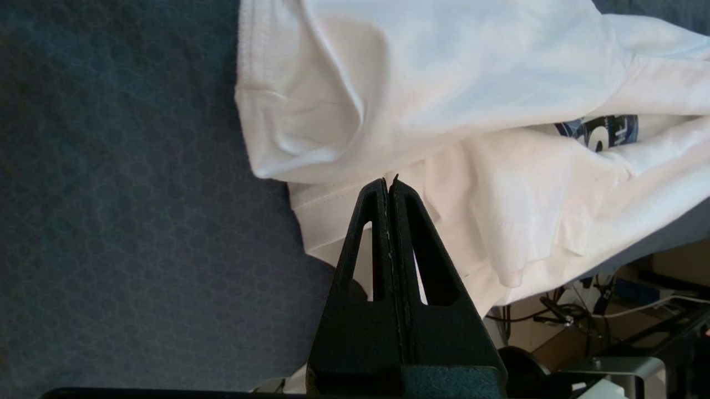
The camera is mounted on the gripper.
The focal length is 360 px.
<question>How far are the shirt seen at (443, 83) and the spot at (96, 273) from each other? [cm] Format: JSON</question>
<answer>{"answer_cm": 16.1}</answer>
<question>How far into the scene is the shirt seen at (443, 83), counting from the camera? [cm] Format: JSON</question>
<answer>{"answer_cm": 14.2}</answer>
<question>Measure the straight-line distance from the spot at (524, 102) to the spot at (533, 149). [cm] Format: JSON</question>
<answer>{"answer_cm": 4.1}</answer>
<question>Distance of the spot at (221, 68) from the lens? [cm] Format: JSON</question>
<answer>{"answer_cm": 14.2}</answer>
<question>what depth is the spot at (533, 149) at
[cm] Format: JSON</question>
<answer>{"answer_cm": 19.9}</answer>
